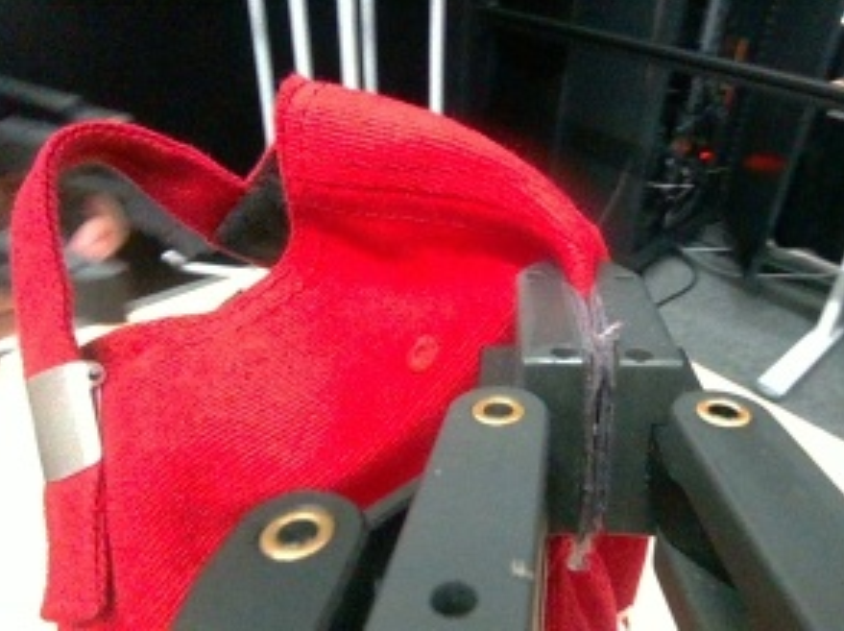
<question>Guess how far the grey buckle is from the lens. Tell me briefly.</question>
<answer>Measured from the camera, the grey buckle is 97 millimeters away.</answer>
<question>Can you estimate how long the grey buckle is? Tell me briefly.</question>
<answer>The actual length of the grey buckle is close to 17 millimeters.</answer>
